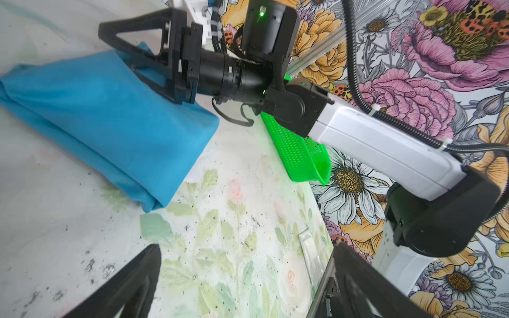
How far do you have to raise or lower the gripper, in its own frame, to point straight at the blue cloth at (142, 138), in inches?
0.3 in up
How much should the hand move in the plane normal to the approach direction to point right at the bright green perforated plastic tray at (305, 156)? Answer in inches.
6.3 in right, then 5.9 in down
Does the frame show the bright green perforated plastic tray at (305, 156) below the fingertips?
no
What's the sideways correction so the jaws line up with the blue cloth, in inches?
5.0 in left
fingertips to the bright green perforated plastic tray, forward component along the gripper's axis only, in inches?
15.5 in
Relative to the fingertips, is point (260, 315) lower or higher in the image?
lower
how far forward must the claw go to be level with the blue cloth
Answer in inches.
5.3 in
